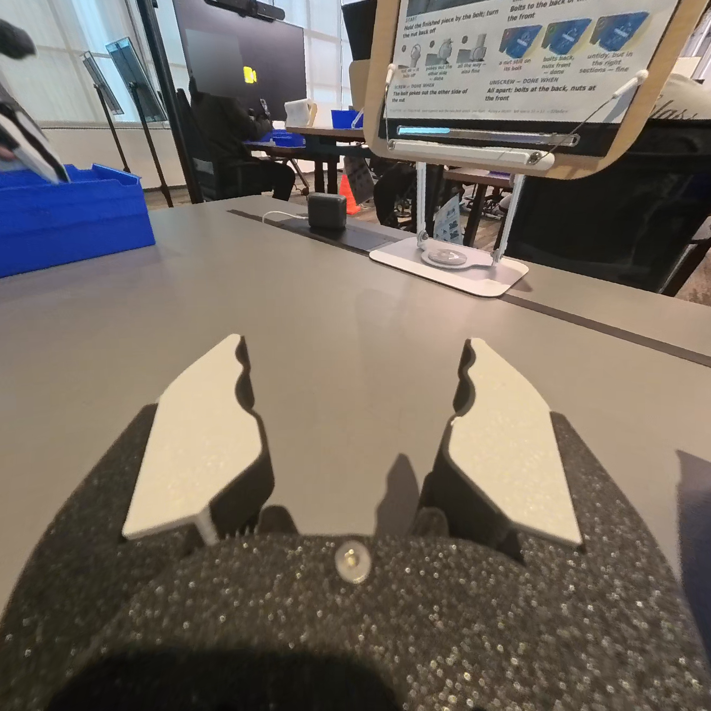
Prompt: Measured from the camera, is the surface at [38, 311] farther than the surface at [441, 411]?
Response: Yes.

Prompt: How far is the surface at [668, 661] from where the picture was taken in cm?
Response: 4 centimetres.

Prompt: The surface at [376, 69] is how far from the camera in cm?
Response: 41 centimetres.

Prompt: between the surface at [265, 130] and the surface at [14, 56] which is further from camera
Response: The surface at [265, 130].

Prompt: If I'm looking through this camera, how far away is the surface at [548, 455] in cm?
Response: 7 centimetres.

